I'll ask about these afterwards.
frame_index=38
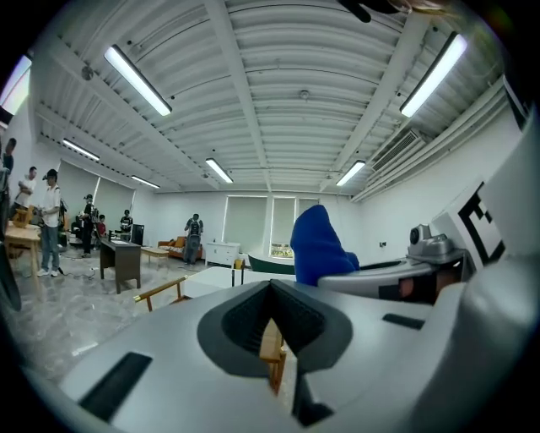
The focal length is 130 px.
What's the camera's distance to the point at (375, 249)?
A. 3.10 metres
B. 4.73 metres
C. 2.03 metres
A.
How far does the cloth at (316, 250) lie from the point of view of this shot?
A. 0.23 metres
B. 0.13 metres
B.
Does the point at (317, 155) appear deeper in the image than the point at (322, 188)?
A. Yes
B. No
B.
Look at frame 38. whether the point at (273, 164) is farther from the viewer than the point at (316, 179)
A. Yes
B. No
B.
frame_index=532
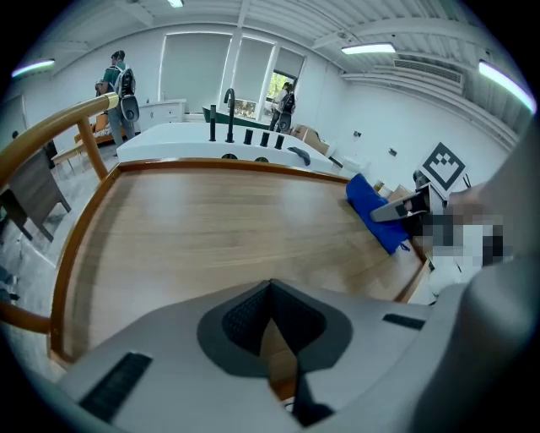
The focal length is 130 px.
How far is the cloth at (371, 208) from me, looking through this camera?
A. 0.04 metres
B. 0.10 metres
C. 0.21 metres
C.
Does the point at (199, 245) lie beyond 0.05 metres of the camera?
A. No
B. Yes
B.
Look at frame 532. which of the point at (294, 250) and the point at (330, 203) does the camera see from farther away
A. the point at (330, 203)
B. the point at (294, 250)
A.
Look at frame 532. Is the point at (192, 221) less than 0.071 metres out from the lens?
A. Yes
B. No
B.
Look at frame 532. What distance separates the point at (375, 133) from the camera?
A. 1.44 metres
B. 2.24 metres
B.
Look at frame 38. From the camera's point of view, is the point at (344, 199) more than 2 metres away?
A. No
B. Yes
B.
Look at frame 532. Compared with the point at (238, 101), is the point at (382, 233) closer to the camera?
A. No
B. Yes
B.
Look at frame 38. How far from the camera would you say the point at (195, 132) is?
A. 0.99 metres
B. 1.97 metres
B.
